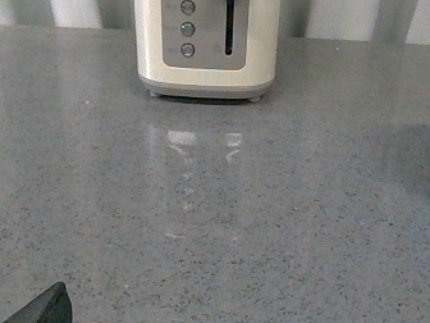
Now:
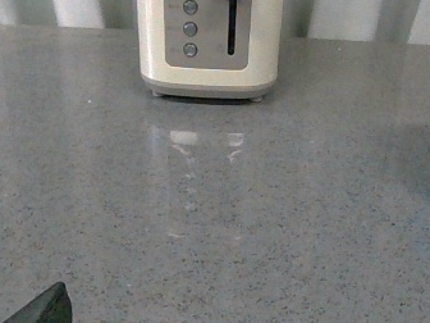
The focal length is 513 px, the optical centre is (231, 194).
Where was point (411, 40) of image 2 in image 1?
[409, 40]
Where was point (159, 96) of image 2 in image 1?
[157, 97]
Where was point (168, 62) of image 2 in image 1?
[165, 62]
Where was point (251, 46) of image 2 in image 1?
[249, 46]
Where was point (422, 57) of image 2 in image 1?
[420, 56]
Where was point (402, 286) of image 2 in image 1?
[400, 286]
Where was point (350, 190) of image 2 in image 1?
[347, 190]
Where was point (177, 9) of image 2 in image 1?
[174, 9]
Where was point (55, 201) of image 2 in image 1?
[53, 202]
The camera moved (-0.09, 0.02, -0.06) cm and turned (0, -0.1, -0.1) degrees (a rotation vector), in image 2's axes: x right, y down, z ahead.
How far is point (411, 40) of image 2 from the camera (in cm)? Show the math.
Same point in image 1: (409, 40)
Lens distortion: small
With the camera's turn undone = (409, 40) rotated by (0, 0.1, 0.1) degrees = (410, 40)
Disparity in x = 410 - 411 = -1 px, too small to triangulate
Estimated depth ≈ 78.3 cm
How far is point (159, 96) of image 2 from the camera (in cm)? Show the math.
Same point in image 1: (157, 97)
Lens distortion: small
With the camera's turn undone = (157, 97) rotated by (0, 0.1, 0.1) degrees = (158, 97)
Disparity in x = 158 - 159 = -1 px, too small to triangulate
Estimated depth ≈ 57.4 cm
